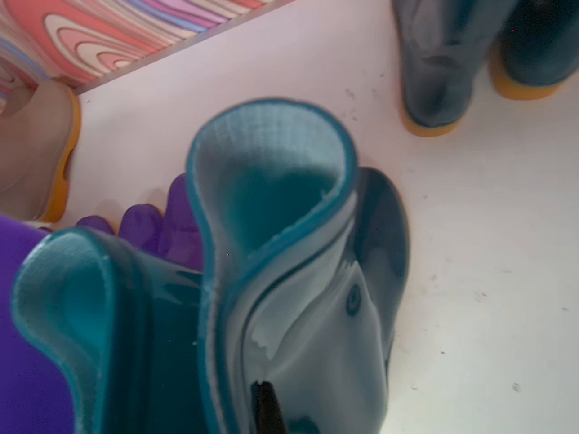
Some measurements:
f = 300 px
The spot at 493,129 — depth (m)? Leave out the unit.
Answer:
0.324
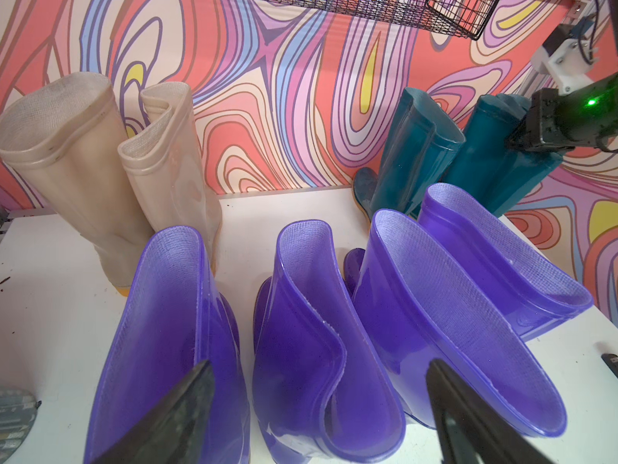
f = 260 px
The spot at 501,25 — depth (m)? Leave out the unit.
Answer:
0.543
